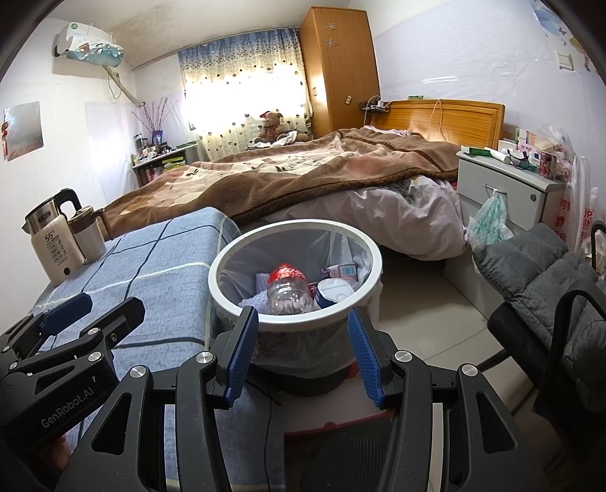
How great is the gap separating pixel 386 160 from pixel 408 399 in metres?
0.919

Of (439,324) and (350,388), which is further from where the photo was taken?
(439,324)

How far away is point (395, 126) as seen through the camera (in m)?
1.549

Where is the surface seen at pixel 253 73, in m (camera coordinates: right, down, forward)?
(-0.566, -2.149, 2.110)

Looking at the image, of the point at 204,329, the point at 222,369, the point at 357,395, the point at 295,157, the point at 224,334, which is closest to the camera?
the point at 222,369

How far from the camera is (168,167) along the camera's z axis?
215.7cm

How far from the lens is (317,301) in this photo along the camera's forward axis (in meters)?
0.293

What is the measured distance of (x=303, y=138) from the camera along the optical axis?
2.445m

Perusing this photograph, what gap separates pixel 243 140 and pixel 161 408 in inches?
114.64

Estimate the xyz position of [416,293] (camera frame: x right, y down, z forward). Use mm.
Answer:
(483, 164, 894)

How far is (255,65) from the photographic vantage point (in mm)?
2050

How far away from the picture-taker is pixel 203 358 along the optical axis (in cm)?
7.4

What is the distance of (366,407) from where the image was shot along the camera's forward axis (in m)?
0.355

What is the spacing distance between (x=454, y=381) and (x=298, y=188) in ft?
2.260

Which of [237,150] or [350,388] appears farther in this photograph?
[237,150]

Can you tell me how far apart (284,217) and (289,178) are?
0.215 metres

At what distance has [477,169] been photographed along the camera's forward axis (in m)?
0.589

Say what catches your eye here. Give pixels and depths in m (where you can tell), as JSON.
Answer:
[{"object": "blue-and-white cup", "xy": [333, 291], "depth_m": 0.287}, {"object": "mug", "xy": [88, 235]}, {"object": "pink packet", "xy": [338, 271], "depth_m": 0.350}, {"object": "round white-rimmed trash bin", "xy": [227, 295]}, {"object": "blue-checked table", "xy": [151, 265], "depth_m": 0.359}, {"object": "grey padded chair", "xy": [548, 280]}]
